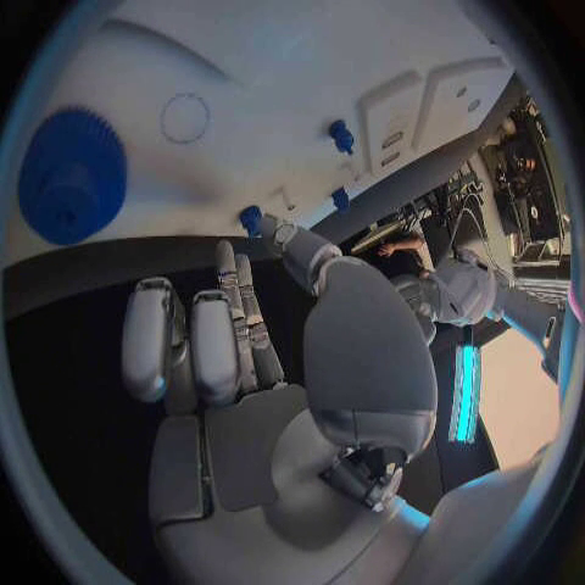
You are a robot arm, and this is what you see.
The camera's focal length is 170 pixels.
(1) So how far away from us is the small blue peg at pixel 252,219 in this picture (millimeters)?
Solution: Roughly 145mm.
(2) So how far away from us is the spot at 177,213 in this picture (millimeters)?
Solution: Roughly 101mm.
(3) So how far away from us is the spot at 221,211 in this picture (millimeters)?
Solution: Roughly 129mm.
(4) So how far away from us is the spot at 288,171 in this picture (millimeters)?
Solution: Roughly 123mm.
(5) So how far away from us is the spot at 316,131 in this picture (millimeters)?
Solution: Roughly 92mm.
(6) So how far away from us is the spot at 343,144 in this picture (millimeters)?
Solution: Roughly 94mm.
